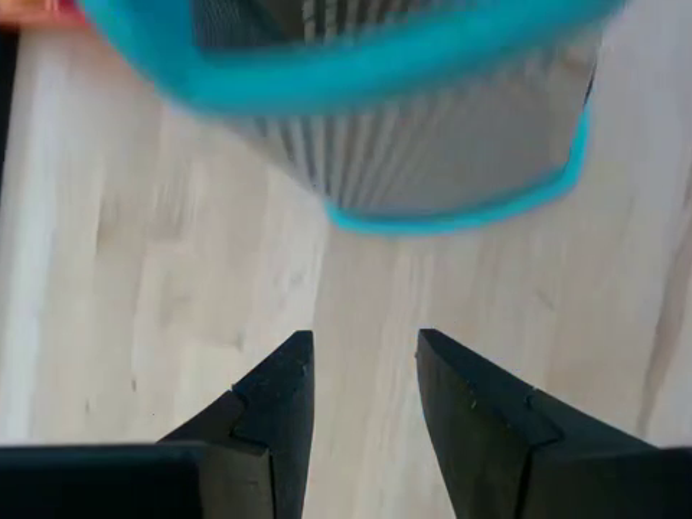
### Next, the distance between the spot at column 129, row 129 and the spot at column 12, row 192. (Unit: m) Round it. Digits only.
0.13

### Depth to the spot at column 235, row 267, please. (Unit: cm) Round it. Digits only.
32

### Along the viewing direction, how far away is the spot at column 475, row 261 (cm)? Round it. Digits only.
27

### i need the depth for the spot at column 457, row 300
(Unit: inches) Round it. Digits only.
11

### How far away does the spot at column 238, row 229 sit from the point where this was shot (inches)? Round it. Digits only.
13

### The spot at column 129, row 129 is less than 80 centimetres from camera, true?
yes

